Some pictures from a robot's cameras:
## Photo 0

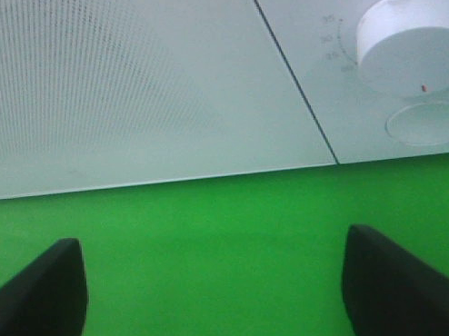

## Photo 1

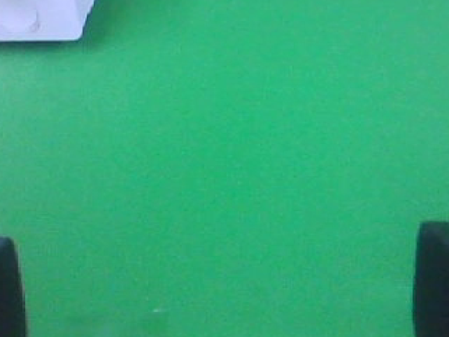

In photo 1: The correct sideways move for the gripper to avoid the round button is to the right.
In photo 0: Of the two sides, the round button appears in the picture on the right.
